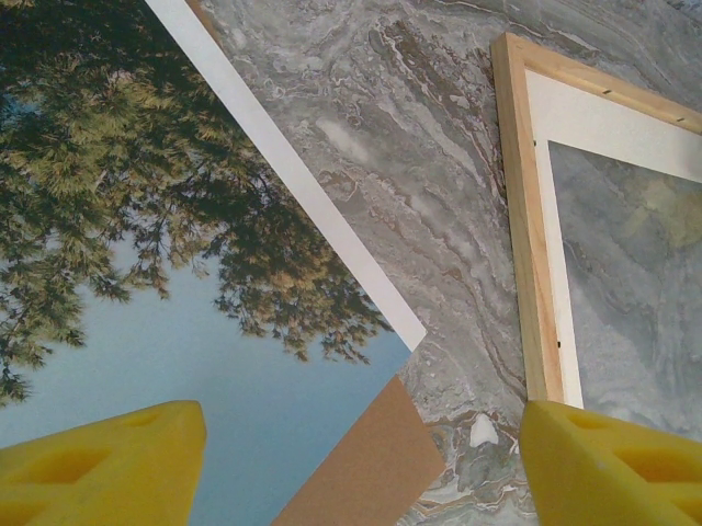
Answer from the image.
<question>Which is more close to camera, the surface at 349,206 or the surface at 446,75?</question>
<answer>The surface at 349,206</answer>
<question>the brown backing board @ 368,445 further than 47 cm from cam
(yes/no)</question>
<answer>No</answer>
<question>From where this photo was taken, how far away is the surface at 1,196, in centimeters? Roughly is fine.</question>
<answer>15 cm</answer>
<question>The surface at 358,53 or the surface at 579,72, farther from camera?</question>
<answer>The surface at 579,72</answer>
